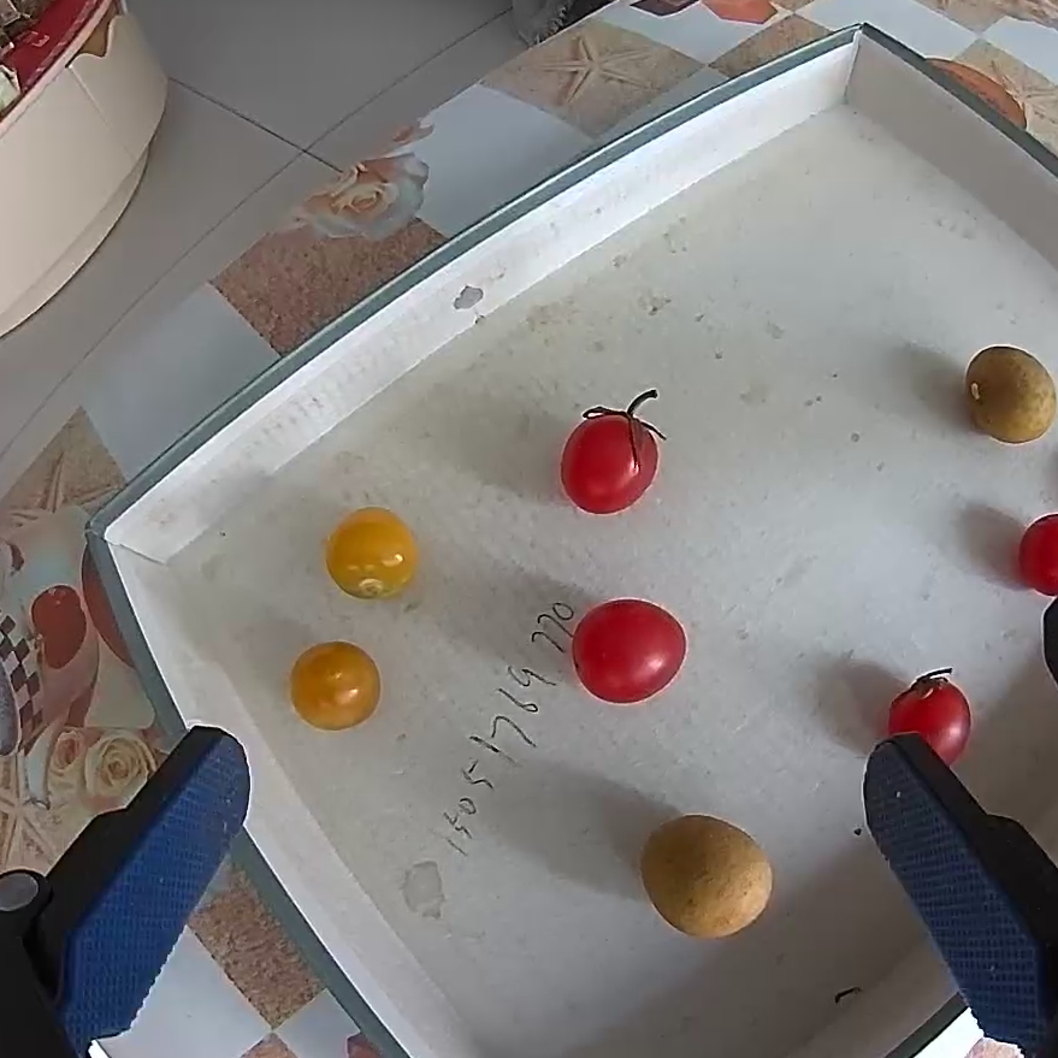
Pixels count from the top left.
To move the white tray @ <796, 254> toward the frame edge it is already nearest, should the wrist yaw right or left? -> Left.
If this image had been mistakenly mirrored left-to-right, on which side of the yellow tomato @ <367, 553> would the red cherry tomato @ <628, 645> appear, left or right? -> Left.
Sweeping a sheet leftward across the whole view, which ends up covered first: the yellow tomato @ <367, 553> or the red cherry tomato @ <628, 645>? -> The red cherry tomato.
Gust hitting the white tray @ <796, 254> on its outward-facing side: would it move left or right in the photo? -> Left.
